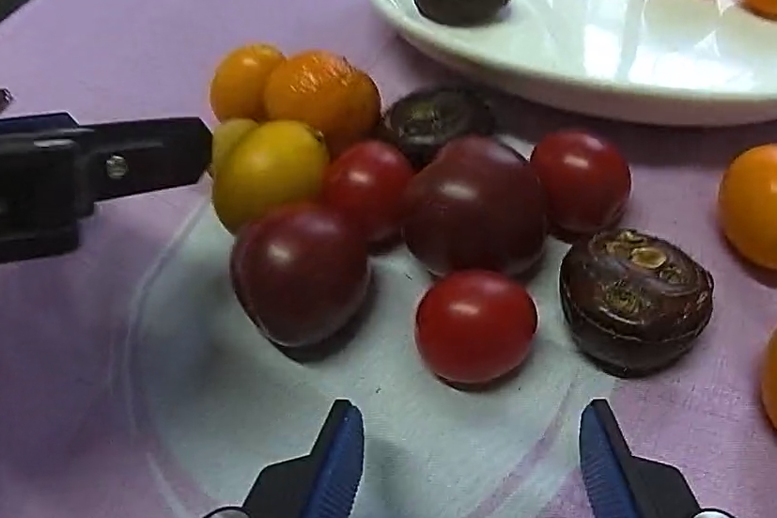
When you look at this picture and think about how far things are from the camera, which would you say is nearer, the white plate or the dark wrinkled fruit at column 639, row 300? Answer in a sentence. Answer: The nearer to the camera, of the white plate and the dark wrinkled fruit at column 639, row 300, is the dark wrinkled fruit.
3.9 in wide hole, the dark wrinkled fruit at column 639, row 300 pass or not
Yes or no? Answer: Yes
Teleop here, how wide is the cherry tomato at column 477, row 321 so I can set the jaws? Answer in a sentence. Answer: A gripper closing on the cherry tomato at column 477, row 321 needs an opening of about 1.2 in.
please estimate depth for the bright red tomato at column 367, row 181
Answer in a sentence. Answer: The picture puts the bright red tomato at column 367, row 181 at a depth of 6.6 in.
